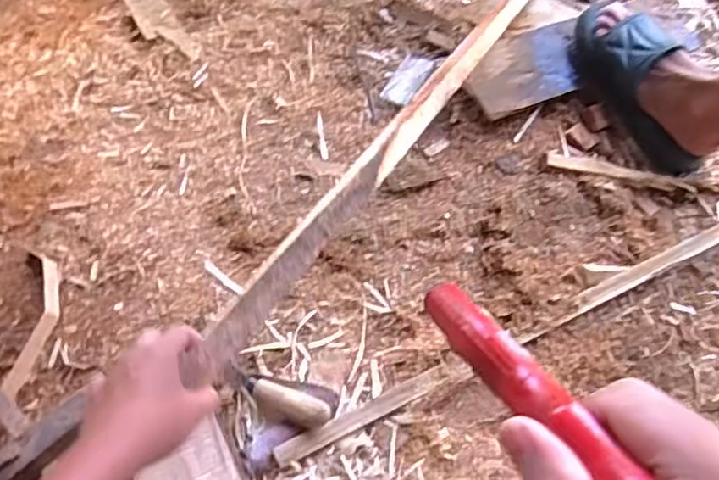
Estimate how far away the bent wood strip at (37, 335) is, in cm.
72.5
